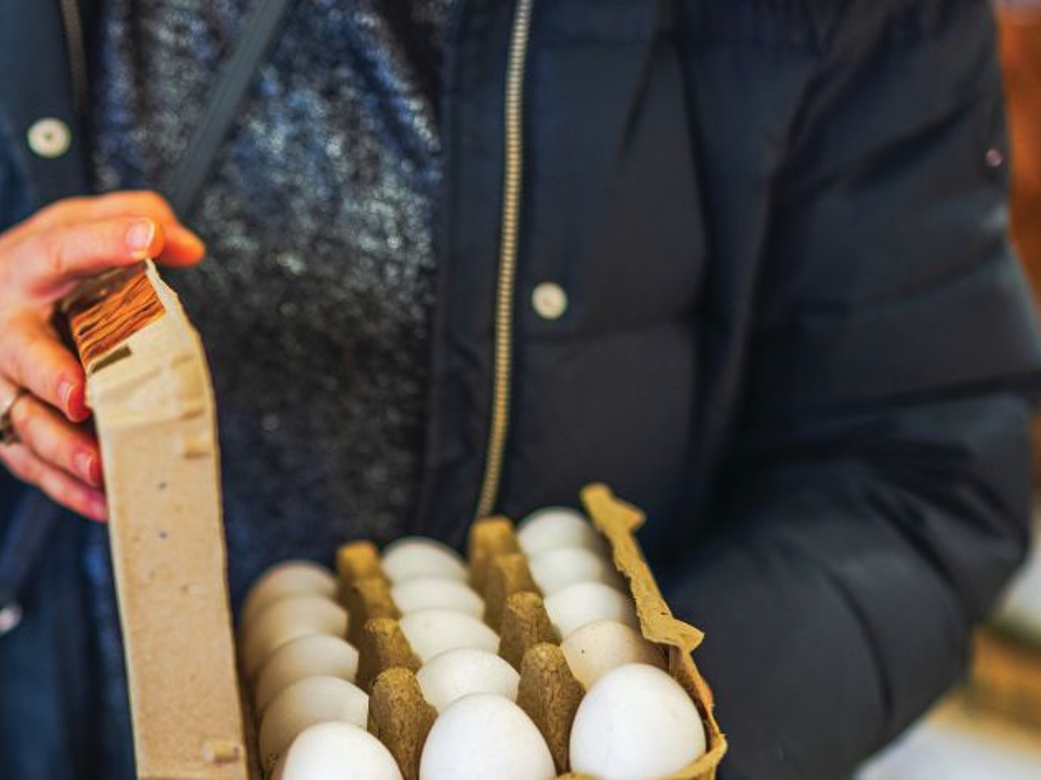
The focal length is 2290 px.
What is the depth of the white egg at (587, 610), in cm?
88.7
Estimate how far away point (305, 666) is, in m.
0.869
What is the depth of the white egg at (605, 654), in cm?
84.2
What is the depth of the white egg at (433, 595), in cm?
92.6
